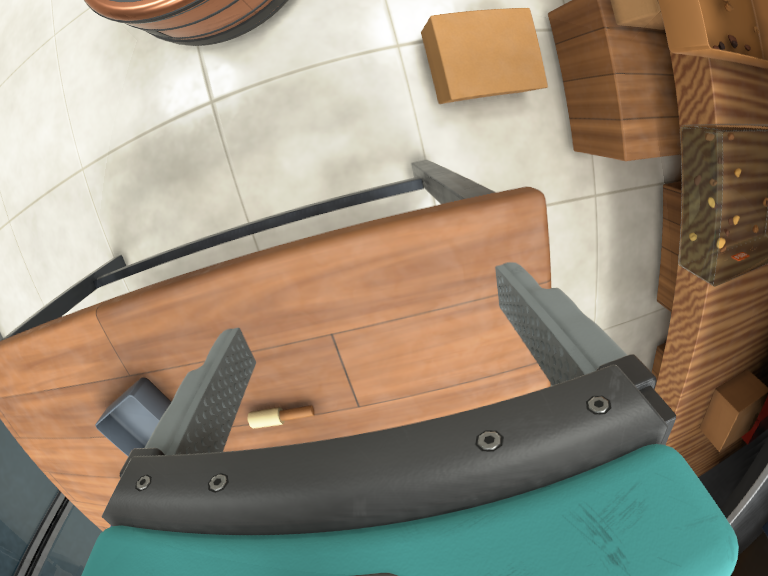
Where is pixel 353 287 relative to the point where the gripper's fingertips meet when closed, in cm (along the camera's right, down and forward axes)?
(-3.0, -1.3, 28.2)

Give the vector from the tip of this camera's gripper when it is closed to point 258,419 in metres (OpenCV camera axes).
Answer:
(-0.176, 0.179, 0.336)

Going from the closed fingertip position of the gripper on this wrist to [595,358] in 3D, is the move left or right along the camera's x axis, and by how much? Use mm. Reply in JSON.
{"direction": "right", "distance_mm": 60}

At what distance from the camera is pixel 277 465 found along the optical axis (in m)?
0.060

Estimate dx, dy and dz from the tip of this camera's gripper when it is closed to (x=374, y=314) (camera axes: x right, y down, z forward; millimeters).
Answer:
(-5, 20, 299)

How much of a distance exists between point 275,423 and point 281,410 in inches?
0.85

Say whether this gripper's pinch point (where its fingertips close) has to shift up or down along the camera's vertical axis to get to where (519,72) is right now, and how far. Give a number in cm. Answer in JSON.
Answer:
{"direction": "up", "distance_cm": 61.1}

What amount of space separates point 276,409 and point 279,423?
0.84 inches

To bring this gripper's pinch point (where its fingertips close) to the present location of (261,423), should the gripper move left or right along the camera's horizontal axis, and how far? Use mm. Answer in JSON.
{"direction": "left", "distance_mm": 172}

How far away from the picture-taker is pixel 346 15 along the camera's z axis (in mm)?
908

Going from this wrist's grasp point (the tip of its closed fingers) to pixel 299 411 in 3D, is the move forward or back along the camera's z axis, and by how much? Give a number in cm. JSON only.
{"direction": "forward", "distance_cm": 33.8}

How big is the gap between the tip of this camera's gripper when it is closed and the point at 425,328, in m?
0.319

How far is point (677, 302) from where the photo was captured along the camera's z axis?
0.878 metres

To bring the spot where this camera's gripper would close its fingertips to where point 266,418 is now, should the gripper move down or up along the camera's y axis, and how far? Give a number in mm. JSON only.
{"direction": "down", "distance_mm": 176}

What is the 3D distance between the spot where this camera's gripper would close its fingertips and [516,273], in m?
0.063

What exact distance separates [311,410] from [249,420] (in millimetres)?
98

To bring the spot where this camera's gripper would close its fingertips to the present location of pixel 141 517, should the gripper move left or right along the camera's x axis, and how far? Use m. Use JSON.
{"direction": "left", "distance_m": 0.041}

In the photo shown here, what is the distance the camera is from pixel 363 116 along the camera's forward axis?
3.445 ft

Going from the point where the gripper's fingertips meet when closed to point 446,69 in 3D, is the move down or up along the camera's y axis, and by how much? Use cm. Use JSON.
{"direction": "up", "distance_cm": 59.3}

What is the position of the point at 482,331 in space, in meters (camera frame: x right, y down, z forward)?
(0.130, 0.058, 0.470)
